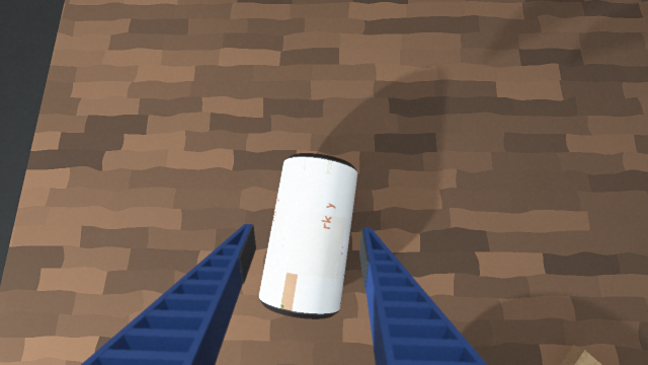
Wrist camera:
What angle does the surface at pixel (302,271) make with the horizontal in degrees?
1
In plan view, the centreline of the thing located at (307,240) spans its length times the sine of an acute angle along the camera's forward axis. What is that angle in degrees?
81
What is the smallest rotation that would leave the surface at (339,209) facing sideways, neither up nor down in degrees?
49
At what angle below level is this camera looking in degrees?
78
